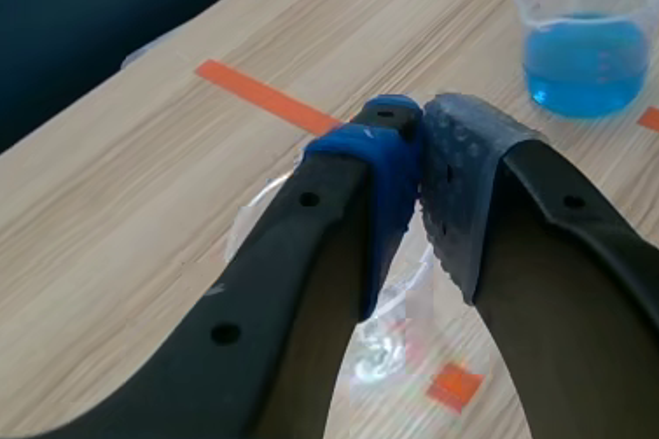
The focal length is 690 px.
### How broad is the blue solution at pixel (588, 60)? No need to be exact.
roughly 7 centimeters

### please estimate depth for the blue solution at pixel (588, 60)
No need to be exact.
roughly 41 centimeters

